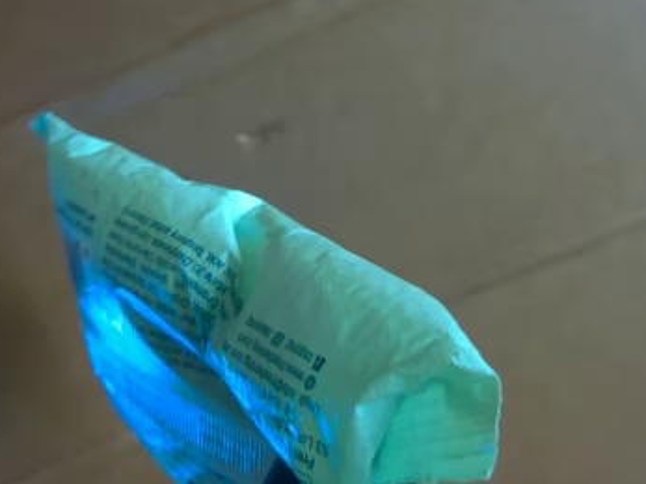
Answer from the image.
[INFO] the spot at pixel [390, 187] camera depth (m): 0.261
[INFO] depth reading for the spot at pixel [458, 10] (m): 0.247
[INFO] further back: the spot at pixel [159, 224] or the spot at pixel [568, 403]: spot at pixel [568, 403]
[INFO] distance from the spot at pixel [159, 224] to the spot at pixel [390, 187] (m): 0.172
